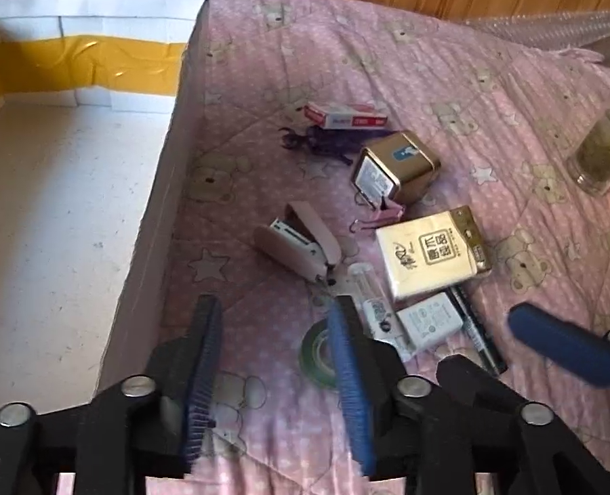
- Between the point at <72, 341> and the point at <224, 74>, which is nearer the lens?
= point at <72, 341>
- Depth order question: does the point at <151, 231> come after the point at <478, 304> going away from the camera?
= nope
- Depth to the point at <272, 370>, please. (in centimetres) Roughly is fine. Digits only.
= 26
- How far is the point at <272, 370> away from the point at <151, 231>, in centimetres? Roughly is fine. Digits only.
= 13
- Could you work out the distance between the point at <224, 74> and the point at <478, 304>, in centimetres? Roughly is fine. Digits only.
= 33
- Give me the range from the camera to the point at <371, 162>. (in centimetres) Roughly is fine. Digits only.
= 32
